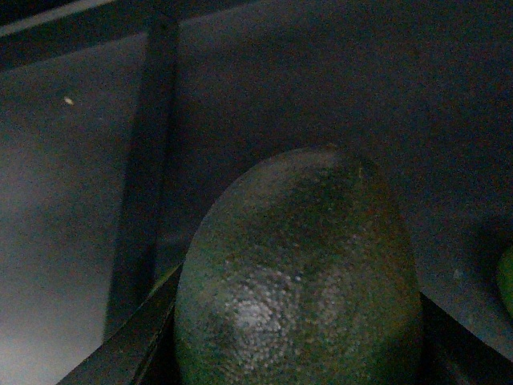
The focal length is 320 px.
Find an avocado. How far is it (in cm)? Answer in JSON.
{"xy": [298, 293], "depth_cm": 5.7}
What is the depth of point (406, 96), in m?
0.394
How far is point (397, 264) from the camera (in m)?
0.063
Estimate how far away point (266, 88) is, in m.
0.459
